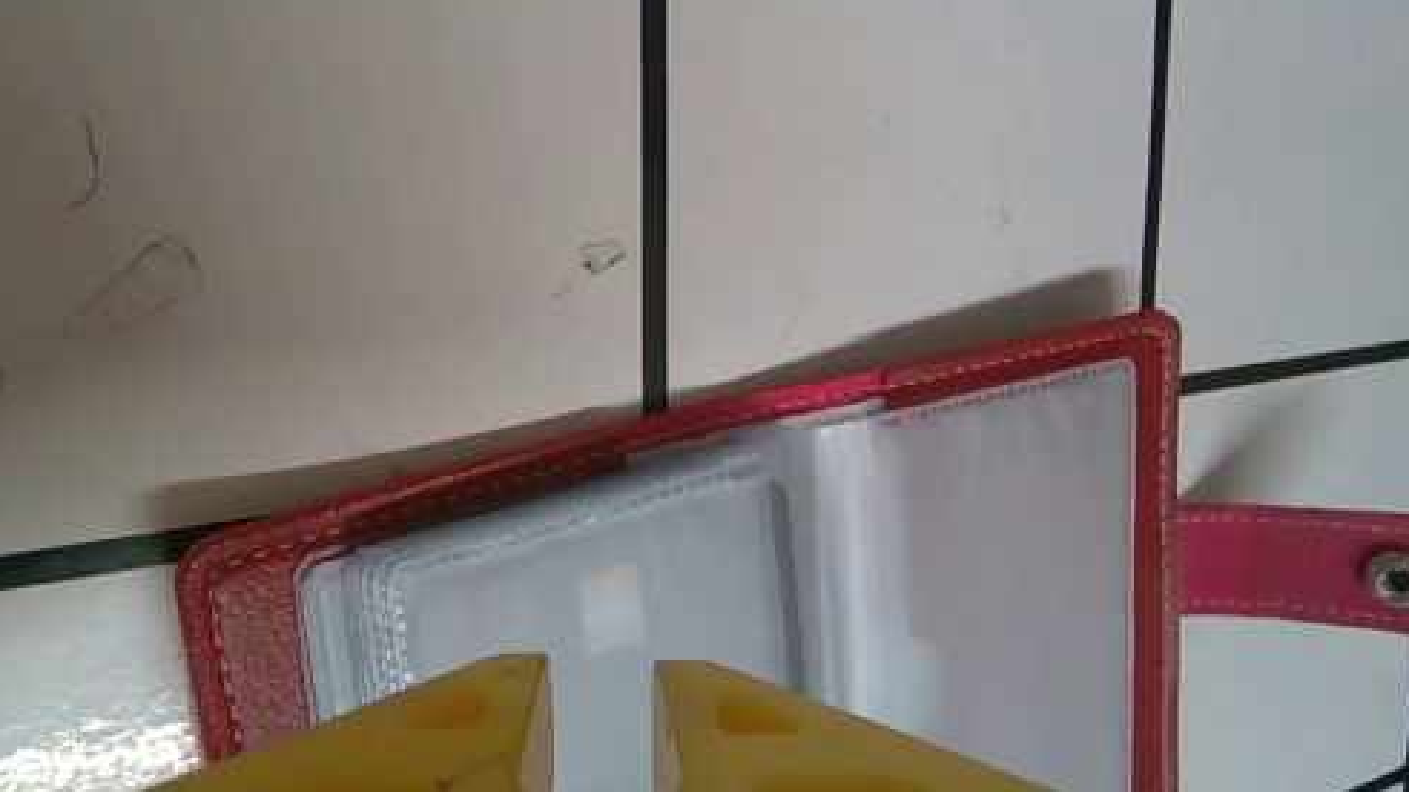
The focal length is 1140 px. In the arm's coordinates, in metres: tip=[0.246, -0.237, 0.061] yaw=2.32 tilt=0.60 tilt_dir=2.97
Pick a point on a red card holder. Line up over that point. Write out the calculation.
Red card holder: at (1398, 572)
Where the gripper would land: (425, 559)
Offset right in the image ~ 0.166 m
Offset up in the image ~ -0.023 m
Image right, in the arm's axes = (cos(yaw), sin(yaw)) = (cos(2.32), sin(2.32)) = (-0.681, 0.732)
Image up, in the arm's axes = (-sin(yaw), cos(yaw)) = (-0.732, -0.681)
Move = offset right * image right + offset up * image up = 0.166 * (-0.681, 0.732) + (-0.023) * (-0.732, -0.681) = (-0.096, 0.137) m
Goal = tip + move = (0.246, -0.237) + (-0.096, 0.137) = (0.150, -0.100) m
Distance to move = sqrt((-0.096)**2 + 0.137**2) = 0.167 m
Lined up to begin with (within 0.02 m)? 0.167 >= 0.02, so no
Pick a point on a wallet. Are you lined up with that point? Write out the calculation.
Wallet: at (951, 549)
Where the gripper would land: (425, 559)
Offset right in the image ~ 0.085 m
Offset up in the image ~ -0.013 m
Image right, in the arm's axes = (cos(yaw), sin(yaw)) = (cos(2.32), sin(2.32)) = (-0.681, 0.732)
Image up, in the arm's axes = (-sin(yaw), cos(yaw)) = (-0.732, -0.681)
Move = offset right * image right + offset up * image up = 0.085 * (-0.681, 0.732) + (-0.013) * (-0.732, -0.681) = (-0.048, 0.071) m
Goal = tip + move = (0.246, -0.237) + (-0.048, 0.071) = (0.198, -0.166) m
Distance to move = sqrt((-0.048)**2 + 0.071**2) = 0.086 m
Lined up (within 0.02 m)? 0.086 >= 0.02, so no
